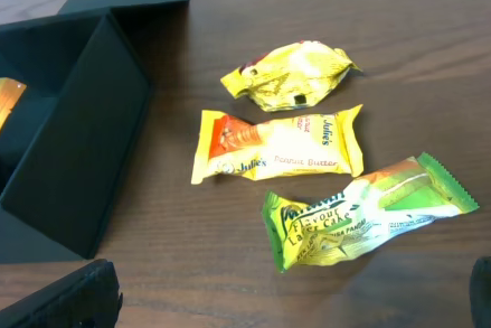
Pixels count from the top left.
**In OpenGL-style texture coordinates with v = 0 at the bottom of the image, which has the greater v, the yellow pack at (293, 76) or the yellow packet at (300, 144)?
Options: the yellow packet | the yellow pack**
the yellow pack

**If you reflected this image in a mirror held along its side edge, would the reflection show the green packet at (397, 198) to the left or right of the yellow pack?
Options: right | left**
left

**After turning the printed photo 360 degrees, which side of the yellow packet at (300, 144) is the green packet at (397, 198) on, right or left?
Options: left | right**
right

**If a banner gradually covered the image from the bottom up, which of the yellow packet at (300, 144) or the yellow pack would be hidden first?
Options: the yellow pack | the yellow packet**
the yellow packet

